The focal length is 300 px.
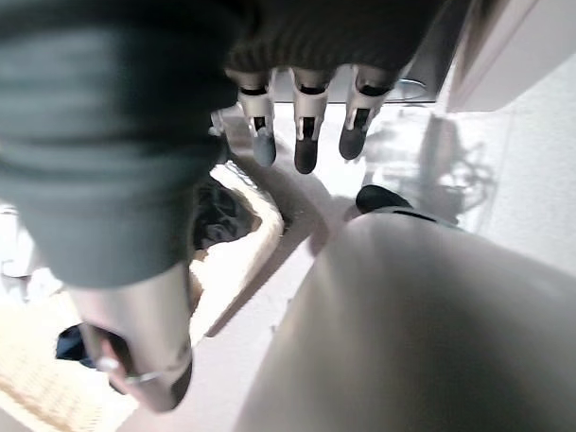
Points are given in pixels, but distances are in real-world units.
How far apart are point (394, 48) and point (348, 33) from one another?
0.016m

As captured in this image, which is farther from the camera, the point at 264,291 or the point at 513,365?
the point at 264,291

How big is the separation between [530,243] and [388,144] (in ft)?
0.974

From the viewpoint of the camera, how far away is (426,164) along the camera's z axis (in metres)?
0.567

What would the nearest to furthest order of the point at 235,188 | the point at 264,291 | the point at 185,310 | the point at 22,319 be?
the point at 185,310, the point at 235,188, the point at 22,319, the point at 264,291

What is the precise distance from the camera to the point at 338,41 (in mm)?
77

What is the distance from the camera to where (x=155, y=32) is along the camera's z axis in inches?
1.74

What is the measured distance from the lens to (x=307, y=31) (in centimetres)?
7.2

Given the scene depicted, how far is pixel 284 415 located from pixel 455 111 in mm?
571

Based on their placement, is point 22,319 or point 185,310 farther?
point 22,319

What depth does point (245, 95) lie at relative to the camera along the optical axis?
140 millimetres

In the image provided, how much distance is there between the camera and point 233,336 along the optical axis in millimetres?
712

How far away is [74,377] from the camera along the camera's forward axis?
1.535 ft

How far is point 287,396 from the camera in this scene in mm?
114

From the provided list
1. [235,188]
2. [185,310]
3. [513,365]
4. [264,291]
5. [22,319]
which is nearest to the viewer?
[185,310]

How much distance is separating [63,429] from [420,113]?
783 millimetres

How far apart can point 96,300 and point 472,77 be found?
1.532 ft

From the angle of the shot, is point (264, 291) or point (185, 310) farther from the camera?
point (264, 291)

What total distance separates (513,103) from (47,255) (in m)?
0.651

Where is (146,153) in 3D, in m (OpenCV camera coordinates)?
(-0.024, -0.011, 0.050)

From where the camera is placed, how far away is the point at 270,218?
33.0 cm

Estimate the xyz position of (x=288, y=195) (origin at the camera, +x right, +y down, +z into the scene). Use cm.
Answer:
(-0.1, -4.3, 63.3)

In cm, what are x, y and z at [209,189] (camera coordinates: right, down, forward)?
(-8.6, -2.9, 32.2)
